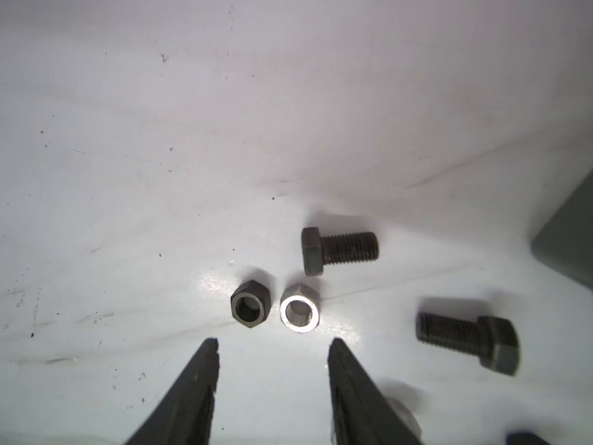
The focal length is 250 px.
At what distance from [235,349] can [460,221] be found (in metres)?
0.161

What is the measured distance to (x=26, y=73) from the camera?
164 millimetres

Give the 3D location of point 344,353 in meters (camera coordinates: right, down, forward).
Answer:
(0.015, 0.040, 0.086)

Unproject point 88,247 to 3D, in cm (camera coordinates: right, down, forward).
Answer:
(-16.7, 1.9, 18.5)

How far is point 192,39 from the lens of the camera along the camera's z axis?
14.2 centimetres

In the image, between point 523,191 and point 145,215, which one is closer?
point 523,191

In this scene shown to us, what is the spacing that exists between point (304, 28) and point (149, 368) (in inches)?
10.00

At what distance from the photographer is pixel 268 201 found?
6.08 inches

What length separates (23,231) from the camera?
194 mm

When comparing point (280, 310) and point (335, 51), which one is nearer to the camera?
point (335, 51)

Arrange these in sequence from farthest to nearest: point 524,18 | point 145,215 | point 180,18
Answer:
point 145,215 > point 180,18 > point 524,18

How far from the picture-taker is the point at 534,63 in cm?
12.2

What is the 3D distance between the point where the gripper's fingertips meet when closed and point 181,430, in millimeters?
41

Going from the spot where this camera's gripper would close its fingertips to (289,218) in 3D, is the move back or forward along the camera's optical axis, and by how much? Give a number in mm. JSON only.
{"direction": "forward", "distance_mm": 58}

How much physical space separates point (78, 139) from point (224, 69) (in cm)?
12.4

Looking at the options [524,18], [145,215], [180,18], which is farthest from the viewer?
[145,215]

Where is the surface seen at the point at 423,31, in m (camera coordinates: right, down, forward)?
(0.061, -0.087, 0.126)

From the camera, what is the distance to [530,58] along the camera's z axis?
0.122 metres

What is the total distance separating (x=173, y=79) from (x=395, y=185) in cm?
14.7

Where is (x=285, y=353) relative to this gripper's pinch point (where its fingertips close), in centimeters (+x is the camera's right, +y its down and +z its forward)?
(0.1, 3.6, 7.8)

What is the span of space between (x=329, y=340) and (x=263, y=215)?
0.087 metres

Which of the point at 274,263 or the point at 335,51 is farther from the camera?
the point at 274,263

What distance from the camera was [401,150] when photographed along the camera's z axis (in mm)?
138

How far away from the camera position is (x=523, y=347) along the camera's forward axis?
0.148 metres

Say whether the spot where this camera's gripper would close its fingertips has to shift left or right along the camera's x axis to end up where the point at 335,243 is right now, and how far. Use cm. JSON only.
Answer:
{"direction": "right", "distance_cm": 2.9}

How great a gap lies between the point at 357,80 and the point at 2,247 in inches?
12.66

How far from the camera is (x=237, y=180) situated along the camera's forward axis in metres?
0.155
